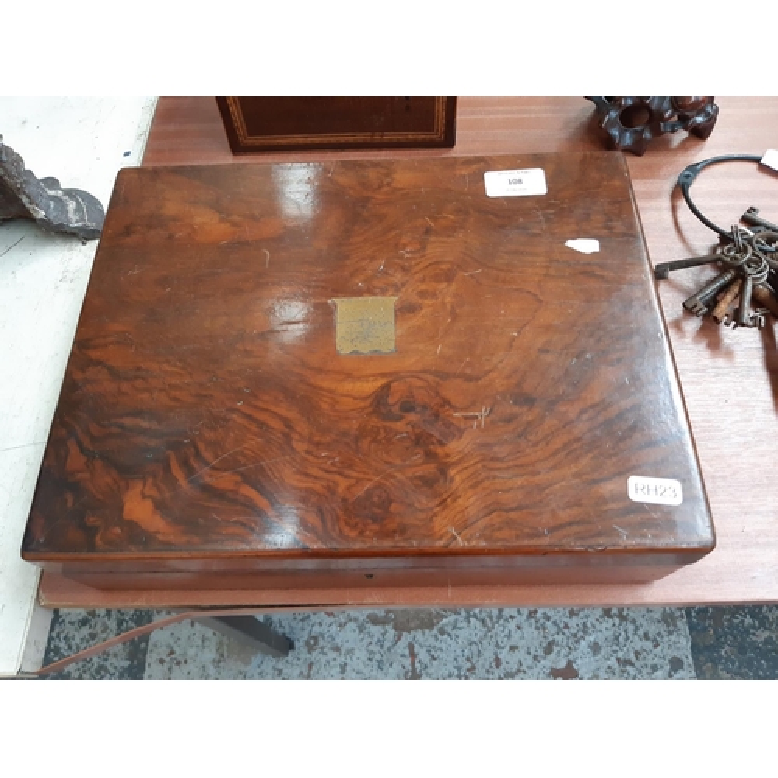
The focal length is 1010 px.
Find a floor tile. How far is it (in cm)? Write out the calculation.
Pixel: (444, 646)
Endpoints: (150, 651), (686, 641)
Apparent size = sqrt((686 - 150)^2 + (651 - 641)^2) = 536 px
Real size: about 47.0 cm
Depth = focal length * real size / apparent size = 1010 * 47.0 / 536 = 88.6 cm
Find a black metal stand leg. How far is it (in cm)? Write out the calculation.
Pixel: (249, 634)
Endpoints: (198, 618), (291, 648)
Apparent size = sqrt((291 - 198)^2 + (648 - 618)^2) = 98 px
Real size: about 7.8 cm
Depth = focal length * real size / apparent size = 1010 * 7.8 / 98 = 80.4 cm
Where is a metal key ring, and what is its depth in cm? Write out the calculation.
Pixel: (693, 176)
Endpoints: (694, 213), (724, 154)
Apparent size = sqrt((724 - 694)^2 + (213 - 154)^2) = 66 px
Real size: about 5.2 cm
Depth = focal length * real size / apparent size = 1010 * 5.2 / 66 = 79.6 cm
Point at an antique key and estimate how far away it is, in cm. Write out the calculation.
Pixel: (749, 280)
Endpoints: (746, 325), (756, 252)
Apparent size = sqrt((756 - 746)^2 + (325 - 252)^2) = 74 px
Real size: about 5.2 cm
Depth = focal length * real size / apparent size = 1010 * 5.2 / 74 = 71.0 cm
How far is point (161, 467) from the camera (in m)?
0.639
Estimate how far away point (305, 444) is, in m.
0.641
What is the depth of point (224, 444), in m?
0.643
